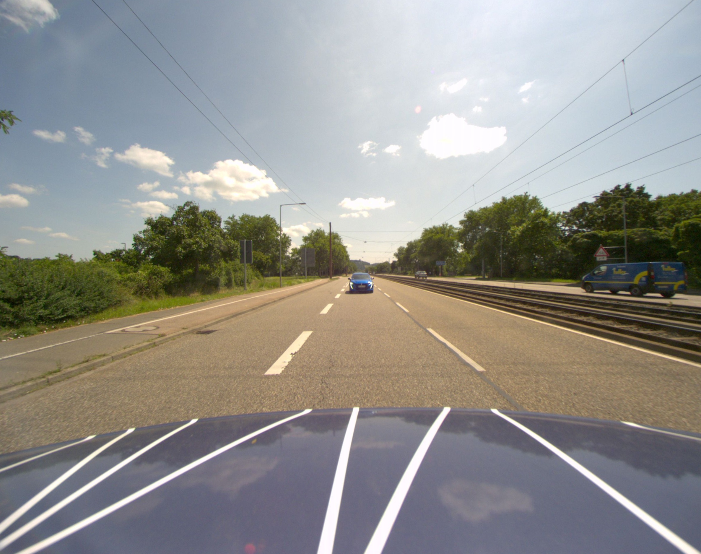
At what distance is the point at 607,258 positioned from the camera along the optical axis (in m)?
25.4

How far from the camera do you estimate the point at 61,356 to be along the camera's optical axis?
5.45 m

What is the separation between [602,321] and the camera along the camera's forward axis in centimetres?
835

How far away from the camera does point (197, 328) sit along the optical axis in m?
8.21

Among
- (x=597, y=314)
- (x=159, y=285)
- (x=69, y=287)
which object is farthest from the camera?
(x=159, y=285)

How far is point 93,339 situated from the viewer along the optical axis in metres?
6.71

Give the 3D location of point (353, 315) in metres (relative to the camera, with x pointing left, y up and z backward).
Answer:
(-0.14, -1.48, -10.51)

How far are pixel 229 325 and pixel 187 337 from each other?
1817 mm

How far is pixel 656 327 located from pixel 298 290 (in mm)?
20948

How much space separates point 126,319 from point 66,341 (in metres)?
2.80

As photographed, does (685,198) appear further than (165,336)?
Yes

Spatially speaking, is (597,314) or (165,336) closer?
(165,336)

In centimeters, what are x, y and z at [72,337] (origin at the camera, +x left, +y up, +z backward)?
(691, -149, -688)

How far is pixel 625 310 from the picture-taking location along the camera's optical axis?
1065 centimetres

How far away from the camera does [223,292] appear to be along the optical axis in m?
18.9

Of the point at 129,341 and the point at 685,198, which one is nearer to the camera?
the point at 129,341

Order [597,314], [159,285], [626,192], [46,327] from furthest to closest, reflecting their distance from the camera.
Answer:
[626,192] > [159,285] > [597,314] > [46,327]

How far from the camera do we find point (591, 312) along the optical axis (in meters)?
9.70

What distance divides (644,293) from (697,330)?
35.1 ft

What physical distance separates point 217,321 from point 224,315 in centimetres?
133

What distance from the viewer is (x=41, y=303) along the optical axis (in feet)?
23.0

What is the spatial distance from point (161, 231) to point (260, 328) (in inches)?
438

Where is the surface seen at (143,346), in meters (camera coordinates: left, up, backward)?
(4.66, -1.56, -6.19)
